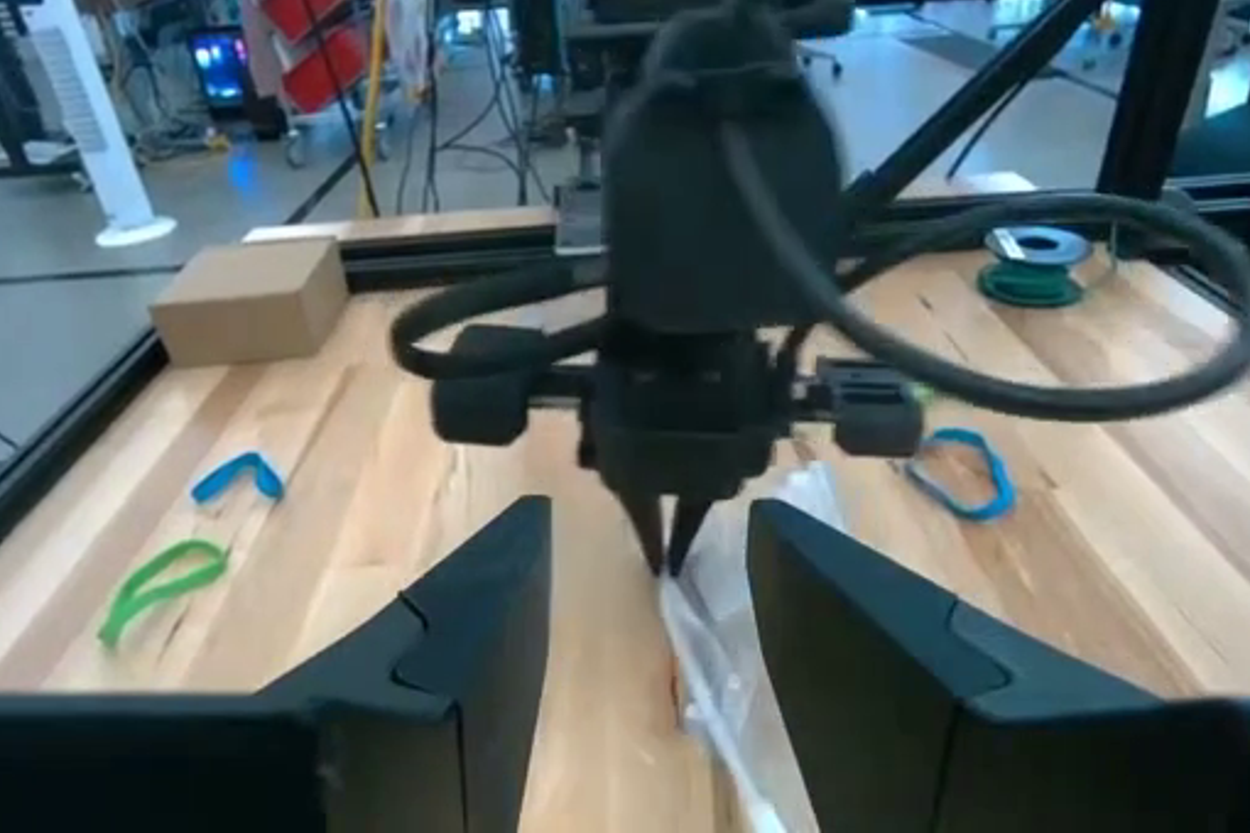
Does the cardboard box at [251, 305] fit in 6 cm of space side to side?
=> nope
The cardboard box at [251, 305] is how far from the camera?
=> 54.0 cm
